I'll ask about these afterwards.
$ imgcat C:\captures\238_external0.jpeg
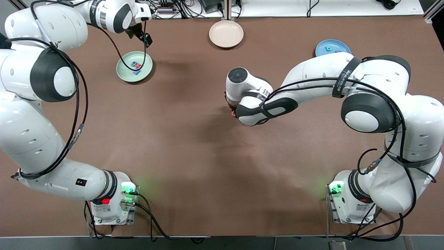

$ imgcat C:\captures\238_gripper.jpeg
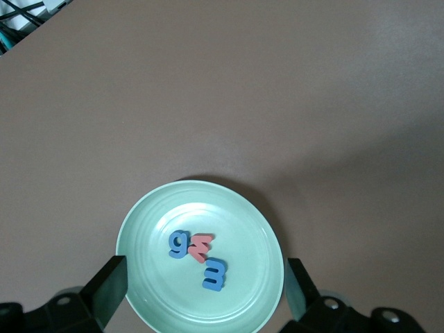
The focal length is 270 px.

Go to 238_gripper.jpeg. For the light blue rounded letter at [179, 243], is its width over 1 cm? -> yes
